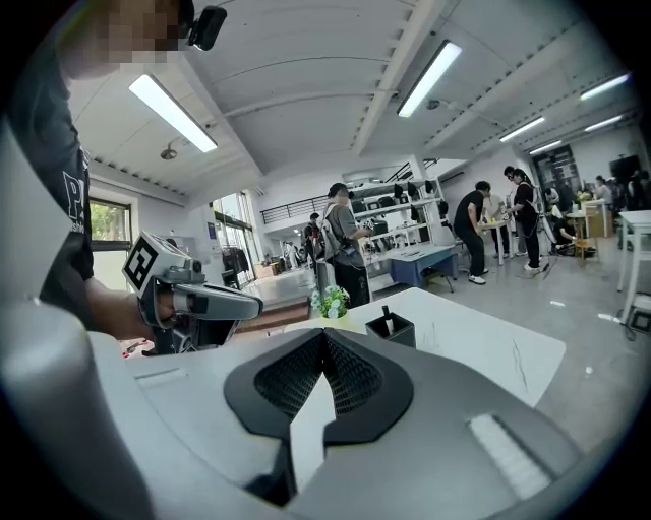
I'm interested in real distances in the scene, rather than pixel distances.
The straight-line distance between the point at (279, 134) and the point at (405, 315) is 8.9 feet.
Along the camera's viewing axis, the holder located at (391, 327) is 1.2 feet out.
The front-to-back separation from the point at (453, 258) back to the point at (281, 176) is 3.4 feet.
The point at (227, 177) and the holder located at (391, 327) sit about 11.8 feet from each other.
Of the point at (227, 177) and the point at (405, 315), the one farther from the camera is the point at (227, 177).
Measured point to point, the point at (221, 231) and the point at (281, 176) are 10.8 feet apart.
Looking through the camera, the point at (328, 319) is about 1.8 feet away.
From the camera's viewpoint, the closer of the point at (279, 134) and the point at (221, 231) is the point at (279, 134).
